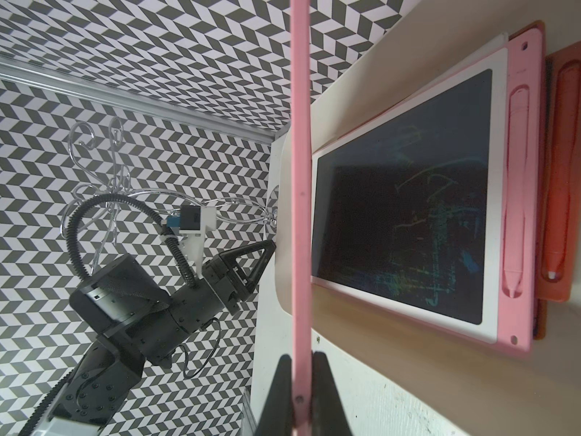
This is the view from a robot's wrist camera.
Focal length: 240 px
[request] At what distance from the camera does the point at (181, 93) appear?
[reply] Approximately 58 centimetres.
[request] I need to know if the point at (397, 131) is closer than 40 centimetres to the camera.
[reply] Yep.
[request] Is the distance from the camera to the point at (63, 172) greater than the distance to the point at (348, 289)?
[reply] Yep.
